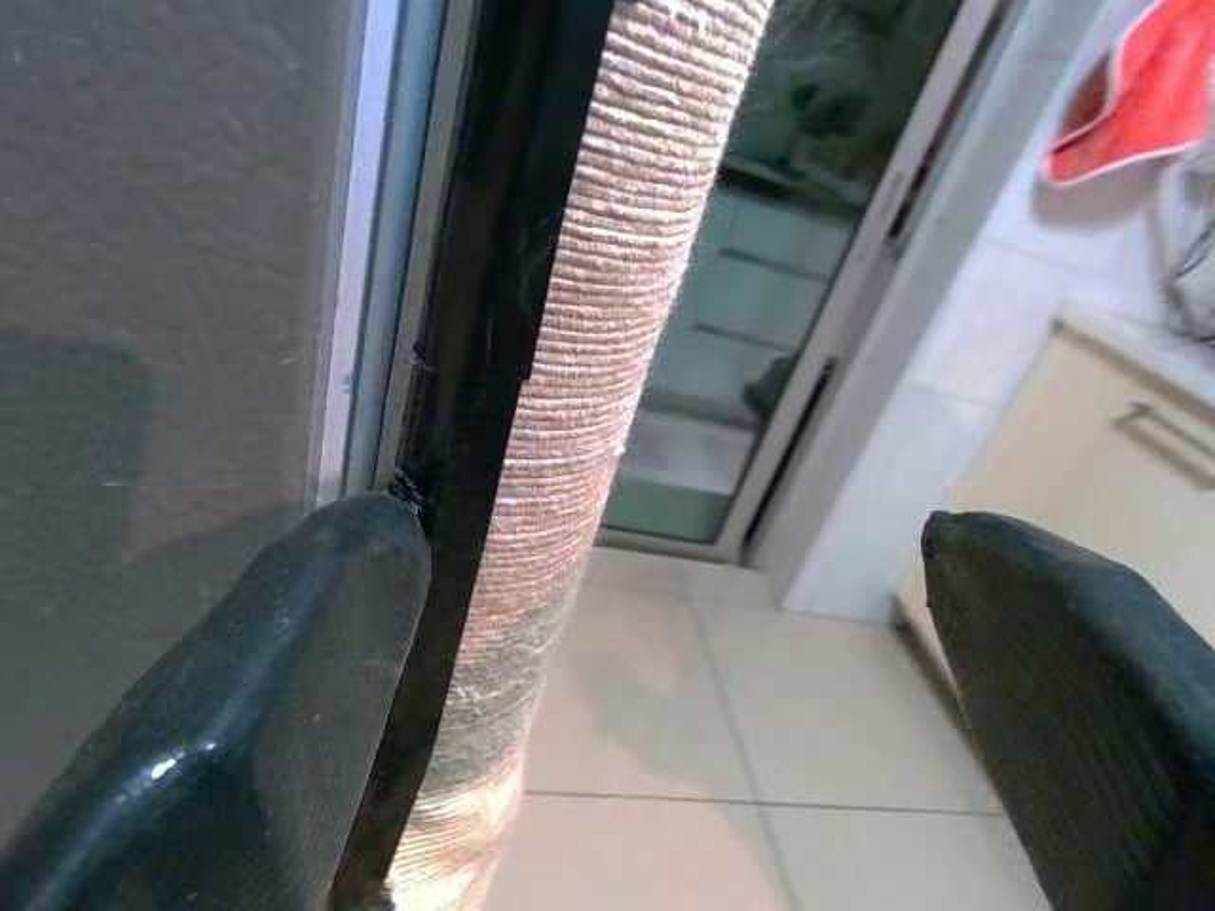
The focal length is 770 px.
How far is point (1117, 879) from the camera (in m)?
0.065
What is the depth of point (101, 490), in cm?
9.4
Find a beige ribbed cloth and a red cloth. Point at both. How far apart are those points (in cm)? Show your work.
Beige ribbed cloth: at (676, 57), depth ≈ 7.8 cm
Red cloth: at (1141, 105), depth ≈ 101.0 cm
Difference in the image plane ≈ 82.3 cm
Depth difference = 101.0 − 7.8 = 93.2 cm
Distance = √(difference in the image plane² + depth difference²) = √(82.3² + 93.2²) = 124.3 cm
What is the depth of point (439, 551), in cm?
10.6
